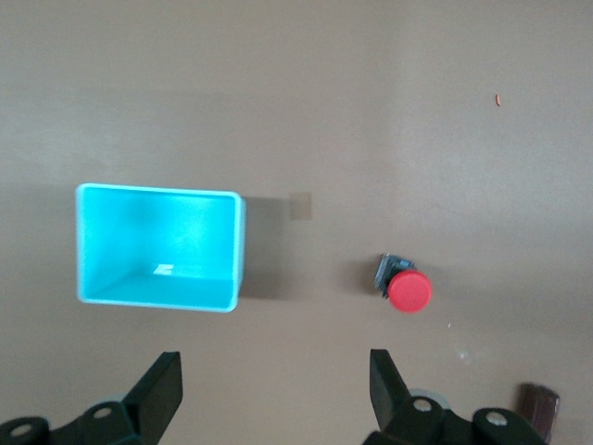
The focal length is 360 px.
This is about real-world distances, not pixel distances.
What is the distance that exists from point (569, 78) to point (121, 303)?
0.489 metres

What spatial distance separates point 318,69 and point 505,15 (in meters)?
0.193

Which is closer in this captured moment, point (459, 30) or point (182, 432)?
point (459, 30)

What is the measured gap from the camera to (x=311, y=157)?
0.376 metres

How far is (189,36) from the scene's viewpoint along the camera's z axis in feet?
1.189

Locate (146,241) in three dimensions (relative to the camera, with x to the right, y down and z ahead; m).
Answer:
(-0.166, 0.016, 0.389)

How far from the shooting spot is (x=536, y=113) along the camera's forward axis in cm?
36.6

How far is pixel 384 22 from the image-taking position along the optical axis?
0.358m

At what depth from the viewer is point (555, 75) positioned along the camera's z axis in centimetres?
36.1

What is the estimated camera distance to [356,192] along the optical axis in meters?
0.380

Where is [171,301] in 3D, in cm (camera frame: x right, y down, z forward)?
(-11.8, 6.9, 33.0)

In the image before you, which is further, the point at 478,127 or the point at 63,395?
the point at 63,395

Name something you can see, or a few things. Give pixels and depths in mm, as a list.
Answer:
- tray [160,247]: 390 mm

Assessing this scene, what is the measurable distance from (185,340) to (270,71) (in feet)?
1.001

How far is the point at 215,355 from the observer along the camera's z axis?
405 millimetres

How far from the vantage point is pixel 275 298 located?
395mm

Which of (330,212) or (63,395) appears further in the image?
(63,395)

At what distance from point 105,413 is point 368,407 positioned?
366 mm
